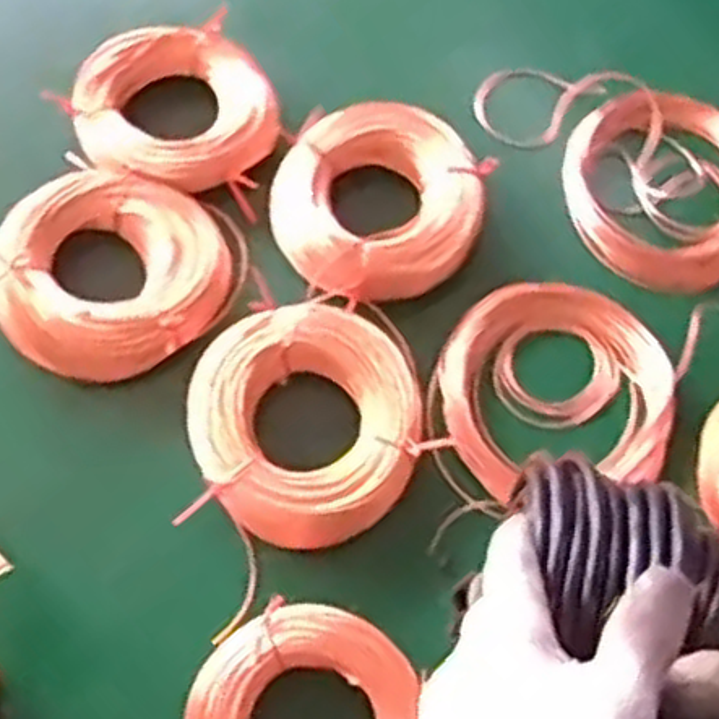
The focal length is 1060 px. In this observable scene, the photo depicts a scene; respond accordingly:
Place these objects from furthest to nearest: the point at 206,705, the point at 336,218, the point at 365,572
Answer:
the point at 336,218 > the point at 365,572 > the point at 206,705

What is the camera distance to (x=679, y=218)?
1.801 m

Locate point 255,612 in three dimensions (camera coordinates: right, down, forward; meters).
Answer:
(-0.152, 0.371, 1.568)

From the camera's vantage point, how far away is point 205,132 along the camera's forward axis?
6.140ft

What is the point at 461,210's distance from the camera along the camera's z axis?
70.76 inches

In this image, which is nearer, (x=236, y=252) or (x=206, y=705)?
(x=206, y=705)

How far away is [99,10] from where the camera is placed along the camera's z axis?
6.757 feet

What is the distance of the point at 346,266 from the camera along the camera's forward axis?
1.724 metres

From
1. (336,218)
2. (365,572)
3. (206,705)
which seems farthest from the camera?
(336,218)

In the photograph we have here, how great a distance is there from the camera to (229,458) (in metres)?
1.598

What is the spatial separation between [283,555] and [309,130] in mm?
723

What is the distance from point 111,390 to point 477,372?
579mm

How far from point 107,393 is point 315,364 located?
332mm

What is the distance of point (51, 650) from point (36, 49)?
1.131 meters

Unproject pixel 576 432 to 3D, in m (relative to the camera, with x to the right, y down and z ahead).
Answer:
(0.334, 0.112, 1.623)

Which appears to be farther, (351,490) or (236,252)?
(236,252)

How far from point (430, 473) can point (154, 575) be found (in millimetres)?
439

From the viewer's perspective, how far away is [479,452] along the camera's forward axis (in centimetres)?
163.4

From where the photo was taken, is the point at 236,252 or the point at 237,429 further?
the point at 236,252

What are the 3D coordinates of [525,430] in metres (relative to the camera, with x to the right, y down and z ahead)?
(0.254, 0.110, 1.624)

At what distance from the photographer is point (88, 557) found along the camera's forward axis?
1.594 metres

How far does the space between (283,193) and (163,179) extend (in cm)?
21.2

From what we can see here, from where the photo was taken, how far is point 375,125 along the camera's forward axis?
1783 millimetres
